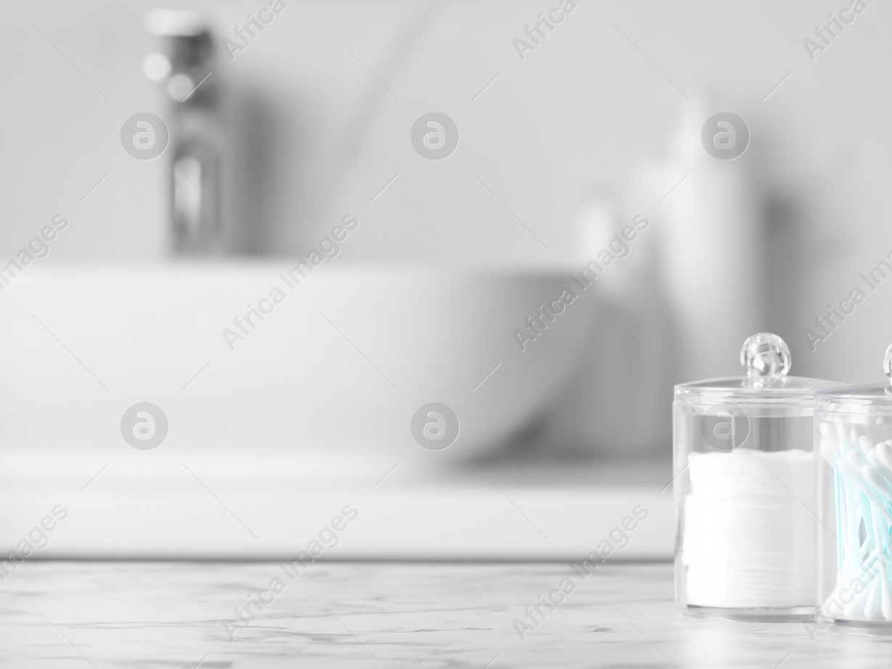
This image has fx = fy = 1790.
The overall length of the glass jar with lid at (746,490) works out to 110 millimetres.
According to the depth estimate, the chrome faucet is 1164 millimetres from the camera.
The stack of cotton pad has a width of 61 millimetres.
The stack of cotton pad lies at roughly 688 millimetres from the camera.
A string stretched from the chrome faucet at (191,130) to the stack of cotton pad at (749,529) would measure 604 millimetres.
